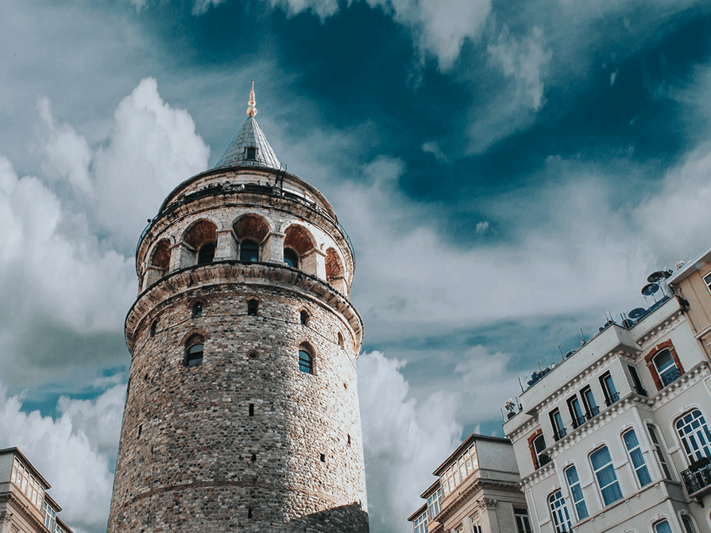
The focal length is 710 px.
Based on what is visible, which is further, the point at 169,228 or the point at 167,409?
the point at 169,228

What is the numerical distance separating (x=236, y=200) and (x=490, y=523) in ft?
66.7

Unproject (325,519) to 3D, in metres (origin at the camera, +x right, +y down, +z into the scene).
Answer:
(-1.23, 10.12, 28.34)

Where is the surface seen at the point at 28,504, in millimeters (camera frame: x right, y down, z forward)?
(-17816, 13012, 37455)

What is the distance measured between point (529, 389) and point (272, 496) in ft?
42.4

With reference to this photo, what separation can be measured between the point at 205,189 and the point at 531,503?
72.2 ft

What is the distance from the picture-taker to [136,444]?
30067 mm

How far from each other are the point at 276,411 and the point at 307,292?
7.30 metres

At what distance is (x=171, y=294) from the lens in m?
34.2

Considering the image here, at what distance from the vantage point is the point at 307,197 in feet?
133

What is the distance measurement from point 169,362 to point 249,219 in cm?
913

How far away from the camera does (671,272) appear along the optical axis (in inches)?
1132

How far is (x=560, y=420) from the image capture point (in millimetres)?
30808

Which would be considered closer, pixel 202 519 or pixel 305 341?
pixel 202 519

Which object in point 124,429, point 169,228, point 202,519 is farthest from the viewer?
point 169,228

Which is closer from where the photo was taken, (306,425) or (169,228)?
(306,425)

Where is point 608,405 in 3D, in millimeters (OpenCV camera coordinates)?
(9657, 5350, 28225)

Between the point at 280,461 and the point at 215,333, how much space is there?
677 cm

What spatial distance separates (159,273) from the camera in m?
38.0

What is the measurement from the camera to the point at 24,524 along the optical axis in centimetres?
3685

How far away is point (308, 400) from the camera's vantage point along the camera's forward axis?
31223mm

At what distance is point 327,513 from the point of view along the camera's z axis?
28628 mm

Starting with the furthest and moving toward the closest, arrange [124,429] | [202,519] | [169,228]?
[169,228] > [124,429] > [202,519]
